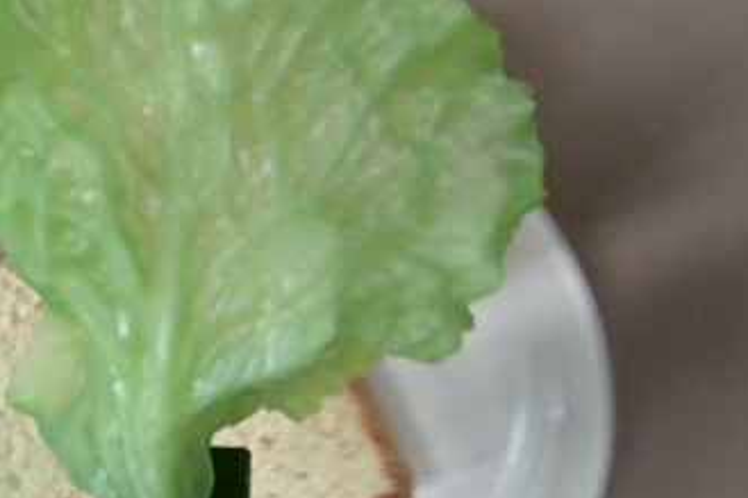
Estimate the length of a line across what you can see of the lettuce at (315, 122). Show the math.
Real size ≈ 7.8 cm
Opposite edges: (23, 276), (492, 30)
Size in pixels = √((492 - 23)² + (276 - 30)²) = 530 px
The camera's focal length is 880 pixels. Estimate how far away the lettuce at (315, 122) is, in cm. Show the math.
Distance = focal length × real size / size in pixels = 880 × 7.8 / 530 = 13.0 cm
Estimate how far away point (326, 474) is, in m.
0.250
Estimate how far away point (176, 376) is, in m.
0.124
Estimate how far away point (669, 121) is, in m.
0.236
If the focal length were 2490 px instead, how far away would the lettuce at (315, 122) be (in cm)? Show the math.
Distance = focal length × real size / size in pixels = 2490 × 7.8 / 530 = 36.6 cm
